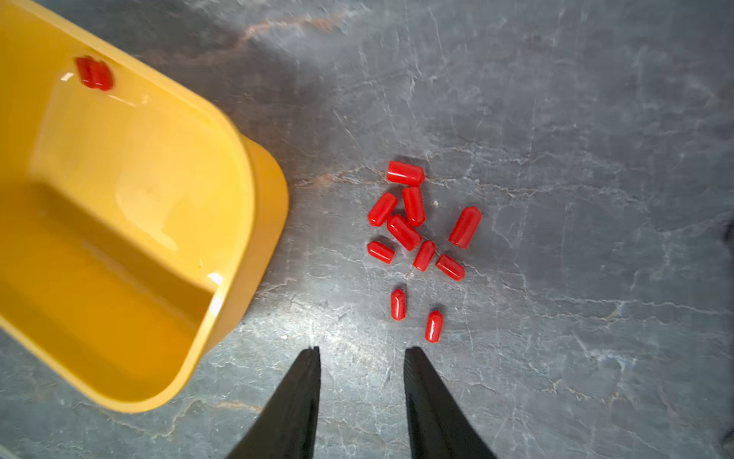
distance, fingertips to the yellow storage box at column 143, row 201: 215 millimeters
